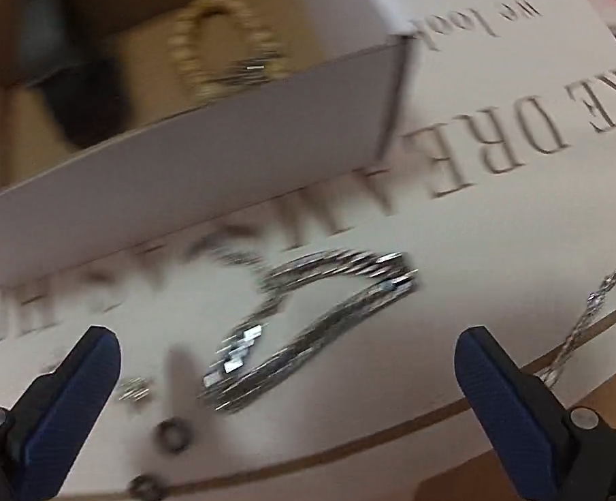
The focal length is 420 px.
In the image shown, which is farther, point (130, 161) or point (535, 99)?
point (535, 99)

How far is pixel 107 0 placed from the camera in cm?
15.4

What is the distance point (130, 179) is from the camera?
0.342 ft

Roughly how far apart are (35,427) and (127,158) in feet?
0.217

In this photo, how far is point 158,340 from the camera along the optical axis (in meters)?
0.145

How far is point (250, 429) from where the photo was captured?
13.7 centimetres

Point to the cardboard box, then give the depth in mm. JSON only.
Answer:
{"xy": [146, 182], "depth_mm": 109}

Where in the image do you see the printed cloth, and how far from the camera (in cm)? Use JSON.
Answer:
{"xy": [520, 73], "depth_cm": 16.1}

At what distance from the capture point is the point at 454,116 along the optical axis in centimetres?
15.8

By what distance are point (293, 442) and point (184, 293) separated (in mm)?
67

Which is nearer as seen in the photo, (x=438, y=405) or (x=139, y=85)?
(x=438, y=405)

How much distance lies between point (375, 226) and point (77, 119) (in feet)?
0.409

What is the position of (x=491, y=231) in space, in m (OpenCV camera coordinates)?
(0.070, -0.006, 0.148)

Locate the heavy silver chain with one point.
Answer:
[317, 326]

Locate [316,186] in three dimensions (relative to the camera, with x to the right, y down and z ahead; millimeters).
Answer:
(3, -24, 155)

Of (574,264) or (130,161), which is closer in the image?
(130,161)

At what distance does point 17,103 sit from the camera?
170mm

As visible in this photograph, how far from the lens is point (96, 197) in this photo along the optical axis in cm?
10.7

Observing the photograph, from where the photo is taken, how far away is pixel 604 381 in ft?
0.432

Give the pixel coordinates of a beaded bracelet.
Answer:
(214, 52)

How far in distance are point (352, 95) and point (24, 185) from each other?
0.289 feet
